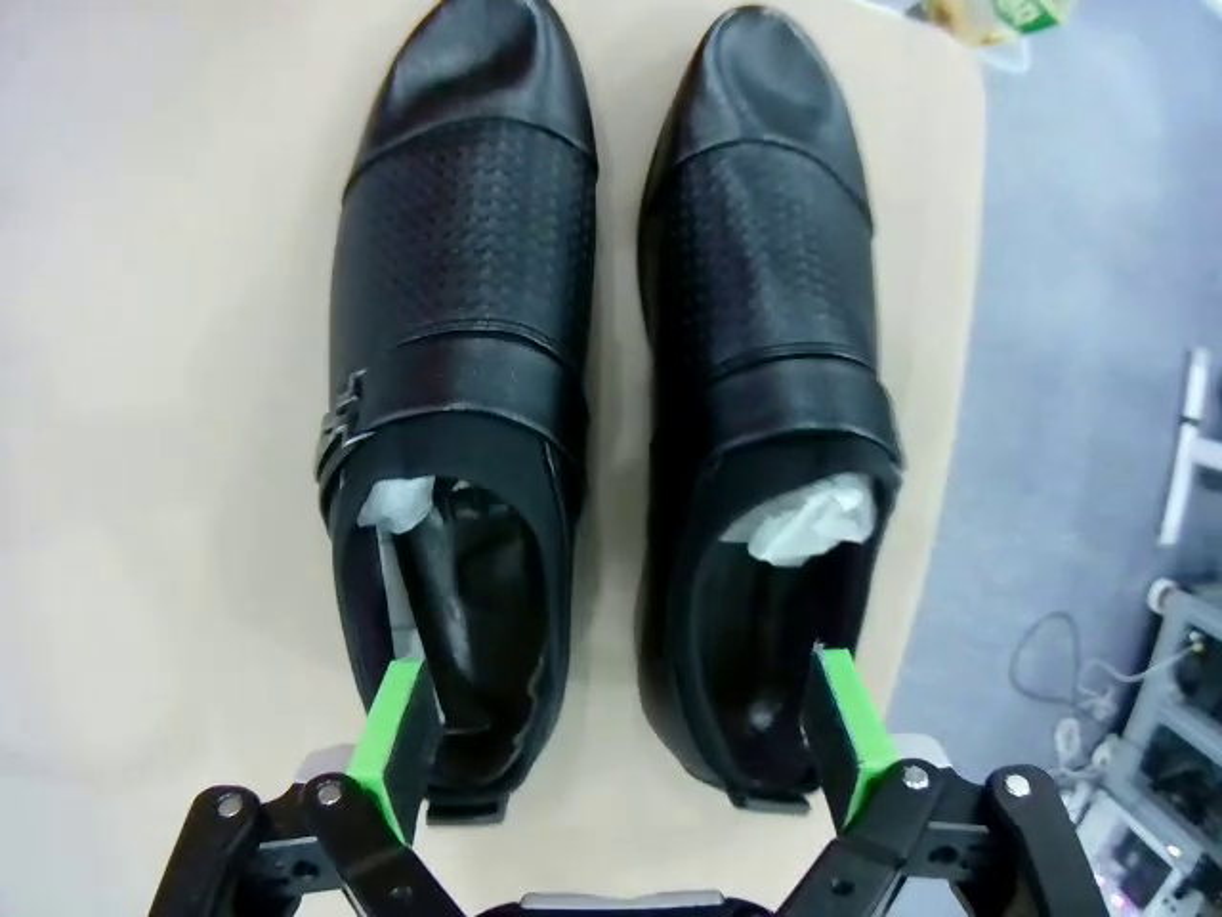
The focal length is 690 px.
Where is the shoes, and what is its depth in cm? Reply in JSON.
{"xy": [461, 383], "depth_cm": 16.1}
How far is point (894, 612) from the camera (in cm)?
29.4
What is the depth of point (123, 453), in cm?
23.5
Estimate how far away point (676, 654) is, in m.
0.19
